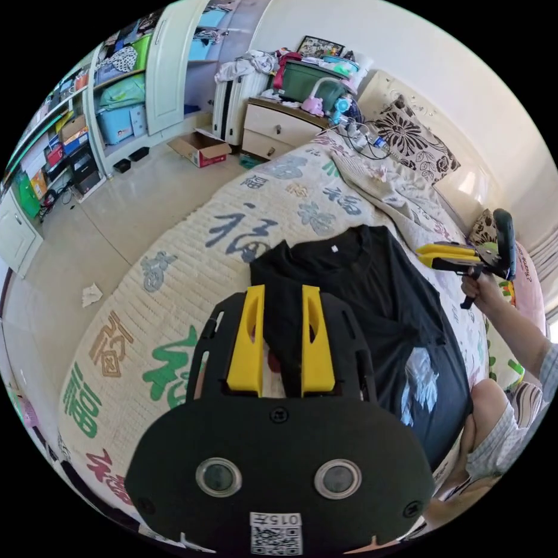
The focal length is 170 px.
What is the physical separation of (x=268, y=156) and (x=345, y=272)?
102.3 centimetres

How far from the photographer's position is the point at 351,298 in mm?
223

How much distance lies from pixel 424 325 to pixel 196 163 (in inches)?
53.04

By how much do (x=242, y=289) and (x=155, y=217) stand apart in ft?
2.683

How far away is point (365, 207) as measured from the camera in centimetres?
36.4

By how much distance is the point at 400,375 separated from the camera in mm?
191

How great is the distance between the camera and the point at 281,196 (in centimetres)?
29.9

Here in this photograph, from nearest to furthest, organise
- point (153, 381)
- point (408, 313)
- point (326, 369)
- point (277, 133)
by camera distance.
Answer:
1. point (326, 369)
2. point (153, 381)
3. point (408, 313)
4. point (277, 133)

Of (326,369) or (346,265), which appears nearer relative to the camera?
(326,369)

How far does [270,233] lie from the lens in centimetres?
25.3

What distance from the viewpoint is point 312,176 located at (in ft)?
1.194

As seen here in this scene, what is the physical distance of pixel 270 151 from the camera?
0.863m

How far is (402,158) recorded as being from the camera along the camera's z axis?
2.026 ft

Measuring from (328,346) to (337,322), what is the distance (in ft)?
0.055

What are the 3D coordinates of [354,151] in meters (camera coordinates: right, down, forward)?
(0.321, -0.555, 0.562)

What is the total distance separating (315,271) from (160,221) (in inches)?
32.39

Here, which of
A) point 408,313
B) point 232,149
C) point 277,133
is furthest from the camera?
point 232,149

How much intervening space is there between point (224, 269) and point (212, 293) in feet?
0.115

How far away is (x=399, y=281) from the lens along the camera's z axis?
0.269m

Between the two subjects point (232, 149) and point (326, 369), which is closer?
point (326, 369)

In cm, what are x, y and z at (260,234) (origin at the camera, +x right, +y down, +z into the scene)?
(-2.8, -6.6, 24.7)

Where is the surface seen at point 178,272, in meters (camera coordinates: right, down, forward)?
(-0.131, -0.009, 0.196)

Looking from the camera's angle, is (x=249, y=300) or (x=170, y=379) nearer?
(x=249, y=300)
